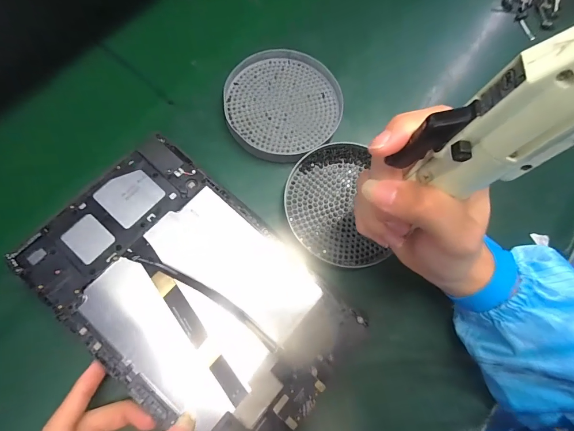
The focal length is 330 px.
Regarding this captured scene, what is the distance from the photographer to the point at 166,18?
0.363 metres

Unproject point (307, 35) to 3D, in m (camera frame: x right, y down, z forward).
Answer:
(0.023, -0.207, 0.372)

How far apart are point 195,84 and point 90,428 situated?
306mm

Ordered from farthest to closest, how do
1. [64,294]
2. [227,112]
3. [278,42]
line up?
[278,42] > [227,112] > [64,294]

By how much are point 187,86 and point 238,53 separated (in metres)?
0.069

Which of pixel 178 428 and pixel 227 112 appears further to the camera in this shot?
pixel 227 112

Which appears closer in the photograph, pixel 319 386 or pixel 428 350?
pixel 319 386

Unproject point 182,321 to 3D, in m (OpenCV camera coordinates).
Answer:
(-0.078, 0.079, 0.249)

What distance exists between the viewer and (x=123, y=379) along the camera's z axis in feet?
0.774

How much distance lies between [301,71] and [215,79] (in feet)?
0.298

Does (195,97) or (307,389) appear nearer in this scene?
(307,389)

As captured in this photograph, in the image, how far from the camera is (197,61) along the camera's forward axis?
1.143 feet

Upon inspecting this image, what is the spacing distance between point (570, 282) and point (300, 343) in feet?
0.650

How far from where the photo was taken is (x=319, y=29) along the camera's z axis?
377mm

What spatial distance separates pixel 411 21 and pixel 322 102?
16.2cm

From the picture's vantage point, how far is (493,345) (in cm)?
24.6

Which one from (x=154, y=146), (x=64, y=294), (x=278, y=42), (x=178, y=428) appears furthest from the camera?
(x=278, y=42)

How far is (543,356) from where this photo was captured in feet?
0.774

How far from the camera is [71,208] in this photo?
0.859 feet

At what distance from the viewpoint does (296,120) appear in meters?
0.322

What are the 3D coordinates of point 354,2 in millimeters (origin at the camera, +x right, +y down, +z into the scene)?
(82, -256, 389)

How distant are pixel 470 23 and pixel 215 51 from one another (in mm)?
288

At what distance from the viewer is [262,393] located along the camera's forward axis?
241mm
